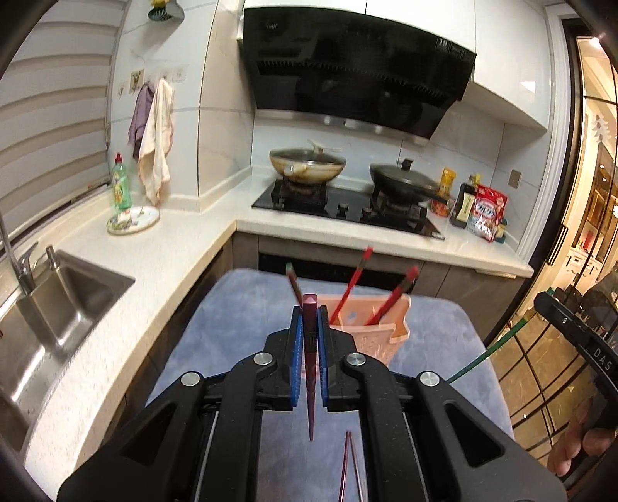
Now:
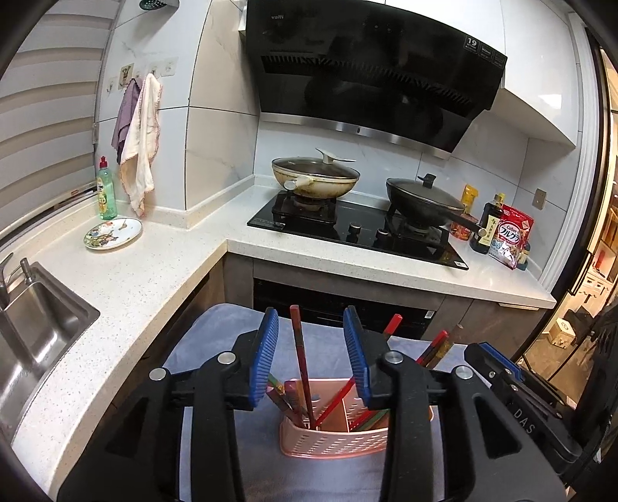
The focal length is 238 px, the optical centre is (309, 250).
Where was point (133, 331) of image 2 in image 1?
[168, 290]
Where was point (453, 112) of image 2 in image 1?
[429, 103]
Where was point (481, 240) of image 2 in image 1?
[458, 216]
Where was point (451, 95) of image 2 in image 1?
[426, 89]
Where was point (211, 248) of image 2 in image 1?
[223, 226]
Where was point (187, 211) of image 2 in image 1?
[199, 197]
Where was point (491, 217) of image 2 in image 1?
[466, 195]
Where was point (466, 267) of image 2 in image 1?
[443, 238]
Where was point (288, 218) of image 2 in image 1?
[285, 201]
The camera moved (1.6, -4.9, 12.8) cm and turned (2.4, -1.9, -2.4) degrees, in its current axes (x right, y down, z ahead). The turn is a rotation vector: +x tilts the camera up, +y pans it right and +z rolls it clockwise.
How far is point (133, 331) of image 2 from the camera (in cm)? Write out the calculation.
Same point in image 1: (168, 290)
Lens distortion: too large to triangulate
Depth ≈ 30.5 cm
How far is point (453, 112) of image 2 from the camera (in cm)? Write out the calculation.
Same point in image 1: (429, 103)
Lens distortion: too large to triangulate
Depth ≈ 70.6 cm
